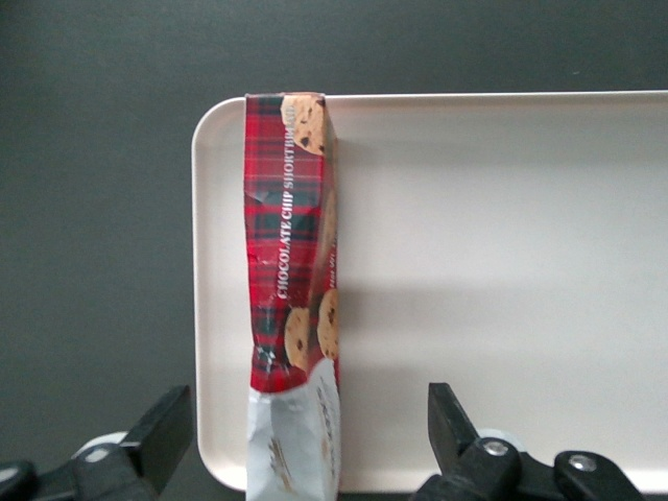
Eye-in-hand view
Between pixel (304, 219) and pixel (347, 203), the more distant from the lens is pixel (347, 203).
Judging by eye, pixel (528, 293) is 26.0 cm from the camera.
The depth of pixel (515, 140) is 25.9 cm.
